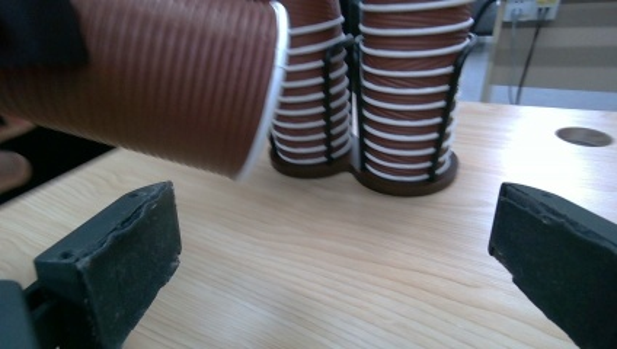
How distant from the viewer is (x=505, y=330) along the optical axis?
0.587ft

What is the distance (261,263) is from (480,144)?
0.910 ft

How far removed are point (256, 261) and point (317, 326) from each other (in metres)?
0.073

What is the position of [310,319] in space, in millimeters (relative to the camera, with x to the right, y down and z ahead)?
(2, 91, 198)

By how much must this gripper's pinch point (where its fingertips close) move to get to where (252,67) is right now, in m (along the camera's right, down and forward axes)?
(-0.030, -0.047, 0.009)

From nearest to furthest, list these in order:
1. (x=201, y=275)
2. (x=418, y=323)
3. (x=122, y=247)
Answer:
(x=122, y=247)
(x=418, y=323)
(x=201, y=275)

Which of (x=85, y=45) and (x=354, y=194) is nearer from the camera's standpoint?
(x=85, y=45)

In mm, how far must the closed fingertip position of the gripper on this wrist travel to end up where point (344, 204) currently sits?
183

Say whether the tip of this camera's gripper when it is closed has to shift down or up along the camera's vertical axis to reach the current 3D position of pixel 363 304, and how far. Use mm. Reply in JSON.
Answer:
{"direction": "down", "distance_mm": 77}

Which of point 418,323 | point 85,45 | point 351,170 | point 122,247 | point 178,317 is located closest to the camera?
point 122,247

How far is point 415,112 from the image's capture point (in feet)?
0.845

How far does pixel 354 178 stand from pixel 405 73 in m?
0.121

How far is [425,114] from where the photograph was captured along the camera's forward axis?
0.843 ft

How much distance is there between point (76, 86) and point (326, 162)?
24.4 centimetres

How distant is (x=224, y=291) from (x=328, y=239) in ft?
0.288

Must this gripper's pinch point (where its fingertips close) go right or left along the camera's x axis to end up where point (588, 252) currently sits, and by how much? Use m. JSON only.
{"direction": "right", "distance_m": 0.047}

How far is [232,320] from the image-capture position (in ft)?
0.663

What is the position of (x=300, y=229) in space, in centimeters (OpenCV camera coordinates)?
(-0.6, 4.7, 27.0)

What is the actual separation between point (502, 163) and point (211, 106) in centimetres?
30.8

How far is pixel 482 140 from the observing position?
36.4 cm

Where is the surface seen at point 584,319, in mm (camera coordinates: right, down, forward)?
(56, 29, 64)

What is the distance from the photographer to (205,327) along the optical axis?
0.200 meters

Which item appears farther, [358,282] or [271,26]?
[358,282]

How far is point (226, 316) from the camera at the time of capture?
205mm

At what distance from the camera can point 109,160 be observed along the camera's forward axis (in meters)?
0.429

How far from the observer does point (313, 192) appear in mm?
314

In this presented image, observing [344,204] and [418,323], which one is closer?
[418,323]
